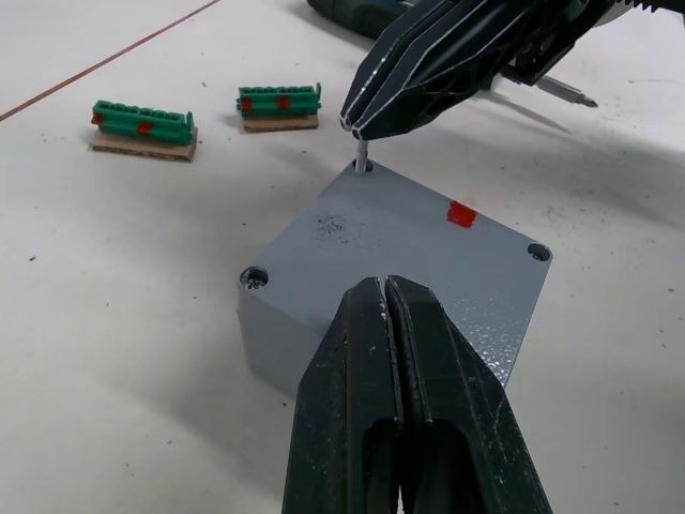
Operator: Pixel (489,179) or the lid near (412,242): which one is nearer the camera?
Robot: the lid near (412,242)
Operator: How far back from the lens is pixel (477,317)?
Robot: about 12.0 cm
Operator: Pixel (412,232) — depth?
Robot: about 13.5 cm
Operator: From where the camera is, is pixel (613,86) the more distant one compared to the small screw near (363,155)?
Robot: yes
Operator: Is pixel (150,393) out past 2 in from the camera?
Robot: yes
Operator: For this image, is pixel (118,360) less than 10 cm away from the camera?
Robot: no
